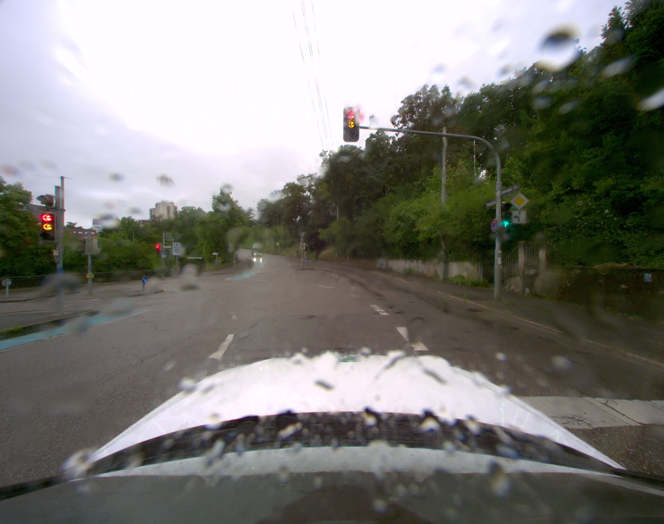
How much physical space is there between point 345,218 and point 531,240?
27.9 metres

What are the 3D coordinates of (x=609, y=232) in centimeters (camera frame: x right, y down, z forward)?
(736, -75, 670)

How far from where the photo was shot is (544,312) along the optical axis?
663cm

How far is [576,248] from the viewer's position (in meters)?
7.39

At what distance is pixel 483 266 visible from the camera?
12.2 m

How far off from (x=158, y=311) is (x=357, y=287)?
27.5 feet

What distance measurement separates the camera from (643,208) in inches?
241

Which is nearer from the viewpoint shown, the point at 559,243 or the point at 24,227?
the point at 559,243

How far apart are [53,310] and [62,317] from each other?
12.4 ft

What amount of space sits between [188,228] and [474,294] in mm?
84625

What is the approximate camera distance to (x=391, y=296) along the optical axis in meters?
10.3

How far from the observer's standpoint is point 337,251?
139 ft

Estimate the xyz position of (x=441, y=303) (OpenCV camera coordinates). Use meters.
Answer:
(3.66, 1.48, 8.71)

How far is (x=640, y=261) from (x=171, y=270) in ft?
121

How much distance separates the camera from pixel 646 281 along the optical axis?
5.73 metres

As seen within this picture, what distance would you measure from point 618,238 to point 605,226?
0.48 m

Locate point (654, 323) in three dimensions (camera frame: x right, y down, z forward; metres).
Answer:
(6.91, 1.35, 5.40)

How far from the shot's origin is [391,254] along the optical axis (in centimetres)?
2519

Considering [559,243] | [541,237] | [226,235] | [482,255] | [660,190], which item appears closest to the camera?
[660,190]

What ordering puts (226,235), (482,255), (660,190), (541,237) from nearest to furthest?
(660,190)
(541,237)
(482,255)
(226,235)

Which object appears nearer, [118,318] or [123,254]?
[118,318]

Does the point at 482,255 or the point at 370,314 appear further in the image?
the point at 482,255

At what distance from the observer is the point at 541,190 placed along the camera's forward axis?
30.9 ft
